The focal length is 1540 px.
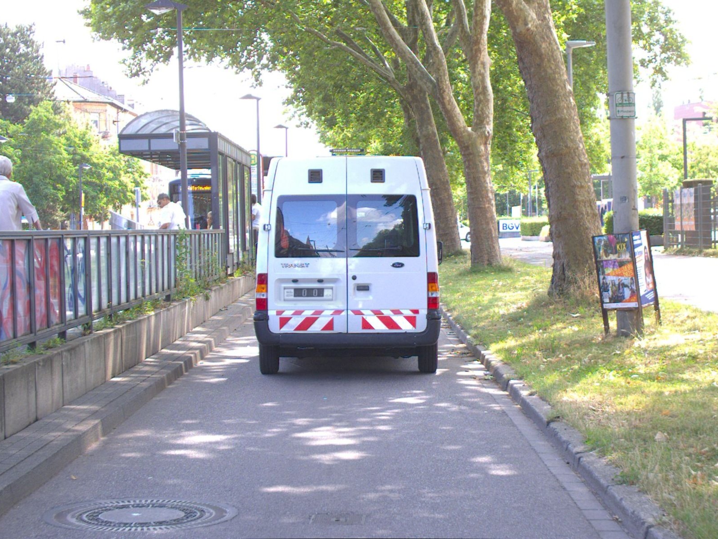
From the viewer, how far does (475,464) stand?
1018 centimetres

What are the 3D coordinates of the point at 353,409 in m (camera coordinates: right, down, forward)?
(-0.04, 1.20, 13.26)

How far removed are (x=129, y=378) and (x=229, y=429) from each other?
10.1 ft

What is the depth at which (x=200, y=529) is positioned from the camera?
7883mm

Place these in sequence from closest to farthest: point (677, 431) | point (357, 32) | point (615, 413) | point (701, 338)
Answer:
point (677, 431) < point (615, 413) < point (701, 338) < point (357, 32)

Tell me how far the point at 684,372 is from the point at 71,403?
18.9 feet

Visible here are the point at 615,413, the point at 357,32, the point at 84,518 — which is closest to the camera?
the point at 84,518

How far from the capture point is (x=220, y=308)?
2370 centimetres

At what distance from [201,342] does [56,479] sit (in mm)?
9767

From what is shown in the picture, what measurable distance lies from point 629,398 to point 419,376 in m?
3.73

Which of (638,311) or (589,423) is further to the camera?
(638,311)

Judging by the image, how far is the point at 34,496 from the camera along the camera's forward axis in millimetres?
8649

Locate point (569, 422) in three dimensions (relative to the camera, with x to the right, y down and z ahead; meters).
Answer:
(1.57, 1.14, 11.50)

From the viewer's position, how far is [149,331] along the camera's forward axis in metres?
16.3

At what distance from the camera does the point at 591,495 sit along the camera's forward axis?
8.96 m

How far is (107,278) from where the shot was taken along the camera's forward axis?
1490cm

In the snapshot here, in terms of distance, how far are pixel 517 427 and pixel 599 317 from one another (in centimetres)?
825

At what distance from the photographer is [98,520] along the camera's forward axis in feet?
26.7

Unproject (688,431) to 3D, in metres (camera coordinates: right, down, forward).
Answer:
(2.27, 1.11, 10.58)

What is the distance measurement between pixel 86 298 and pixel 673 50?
38820mm

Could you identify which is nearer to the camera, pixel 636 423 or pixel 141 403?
pixel 636 423

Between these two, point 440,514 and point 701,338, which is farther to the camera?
point 701,338

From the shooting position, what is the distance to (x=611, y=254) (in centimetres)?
1801
